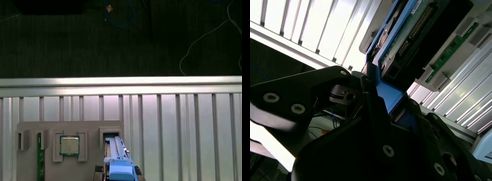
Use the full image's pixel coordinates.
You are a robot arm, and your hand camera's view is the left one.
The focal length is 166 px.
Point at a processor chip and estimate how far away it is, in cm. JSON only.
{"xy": [69, 144], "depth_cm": 30.8}
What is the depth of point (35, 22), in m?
1.15
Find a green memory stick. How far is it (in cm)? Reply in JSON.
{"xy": [39, 162], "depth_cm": 29.7}
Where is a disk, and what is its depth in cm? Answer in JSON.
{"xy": [119, 166], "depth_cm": 13.0}
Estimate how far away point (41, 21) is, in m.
1.15
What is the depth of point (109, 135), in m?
0.31
